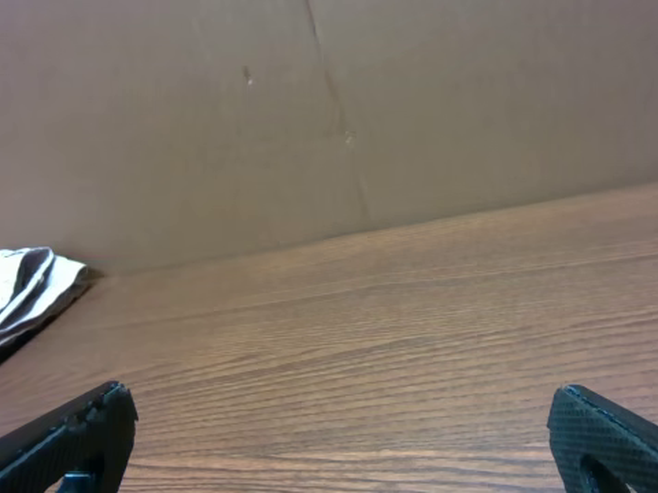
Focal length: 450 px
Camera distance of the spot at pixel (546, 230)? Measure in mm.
517 millimetres
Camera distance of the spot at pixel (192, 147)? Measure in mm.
640 millimetres
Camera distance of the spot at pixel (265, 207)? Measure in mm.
668 millimetres
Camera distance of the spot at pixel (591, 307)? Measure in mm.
378 millimetres
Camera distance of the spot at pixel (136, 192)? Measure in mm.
691 millimetres
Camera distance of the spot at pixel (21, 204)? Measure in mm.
740 millimetres
